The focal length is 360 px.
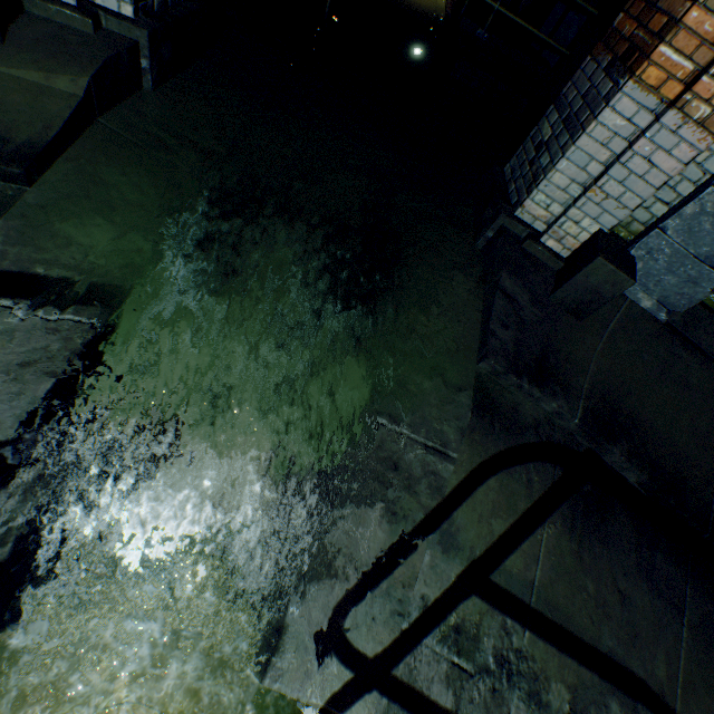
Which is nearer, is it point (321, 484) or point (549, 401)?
point (321, 484)

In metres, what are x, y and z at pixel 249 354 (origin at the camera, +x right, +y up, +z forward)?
(-0.65, 0.02, 2.15)

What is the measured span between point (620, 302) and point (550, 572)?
2256 mm

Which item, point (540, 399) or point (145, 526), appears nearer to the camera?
point (145, 526)

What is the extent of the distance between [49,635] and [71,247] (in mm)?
11019

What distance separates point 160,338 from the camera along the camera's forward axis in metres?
2.01

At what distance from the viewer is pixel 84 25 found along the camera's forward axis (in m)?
2.33

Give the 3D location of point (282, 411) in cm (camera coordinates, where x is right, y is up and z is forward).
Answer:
(-44, -32, 211)

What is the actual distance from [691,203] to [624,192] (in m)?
0.41

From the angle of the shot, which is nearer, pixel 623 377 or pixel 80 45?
pixel 80 45

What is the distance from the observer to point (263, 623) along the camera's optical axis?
1.75 metres

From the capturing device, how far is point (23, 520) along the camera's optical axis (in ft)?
4.33

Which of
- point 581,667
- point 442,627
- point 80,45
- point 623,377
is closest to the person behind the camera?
point 442,627

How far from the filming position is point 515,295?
2.85m

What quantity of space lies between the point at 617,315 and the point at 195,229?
337cm

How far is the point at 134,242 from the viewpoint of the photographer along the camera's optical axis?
2102 mm

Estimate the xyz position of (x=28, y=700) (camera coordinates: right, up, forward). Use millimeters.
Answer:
(-7265, -7586, 7895)

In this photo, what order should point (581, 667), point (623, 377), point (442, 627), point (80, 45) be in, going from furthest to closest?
point (623, 377) → point (80, 45) → point (581, 667) → point (442, 627)

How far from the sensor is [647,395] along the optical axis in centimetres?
283

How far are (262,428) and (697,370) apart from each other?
3454 mm

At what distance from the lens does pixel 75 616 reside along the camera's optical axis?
842cm

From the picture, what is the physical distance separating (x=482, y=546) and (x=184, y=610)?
10778 millimetres

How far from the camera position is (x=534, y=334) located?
275 cm
